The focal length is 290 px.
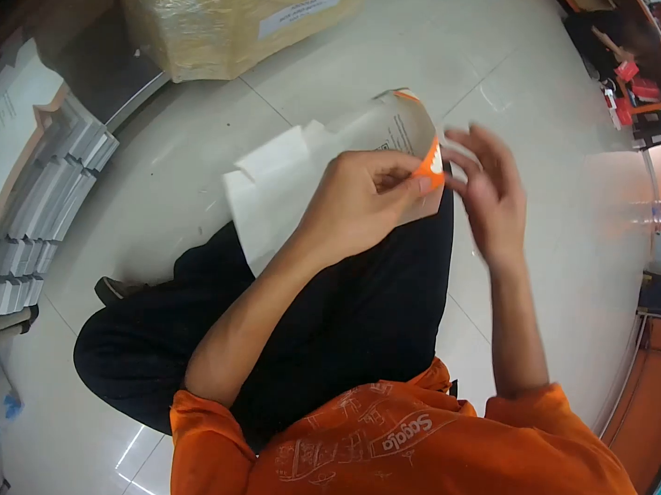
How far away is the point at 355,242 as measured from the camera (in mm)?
220

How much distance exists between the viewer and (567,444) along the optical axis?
131mm

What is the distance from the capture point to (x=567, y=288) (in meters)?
0.698

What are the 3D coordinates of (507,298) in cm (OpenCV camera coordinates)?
(19.1, 5.4, 26.3)

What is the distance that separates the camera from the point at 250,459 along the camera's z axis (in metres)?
0.237

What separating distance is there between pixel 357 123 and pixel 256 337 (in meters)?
0.260

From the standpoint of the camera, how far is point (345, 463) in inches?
9.31

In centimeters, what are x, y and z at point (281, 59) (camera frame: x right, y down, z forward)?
(-11.3, -40.2, 50.9)

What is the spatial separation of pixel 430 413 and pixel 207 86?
2.109 feet

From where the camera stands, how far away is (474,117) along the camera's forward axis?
926 mm

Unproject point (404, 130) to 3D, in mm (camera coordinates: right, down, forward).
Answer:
(75, -124, 274)

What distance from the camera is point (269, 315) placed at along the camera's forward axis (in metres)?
0.248

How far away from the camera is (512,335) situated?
0.877 feet

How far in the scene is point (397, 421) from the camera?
0.861ft

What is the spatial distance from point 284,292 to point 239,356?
0.088 metres
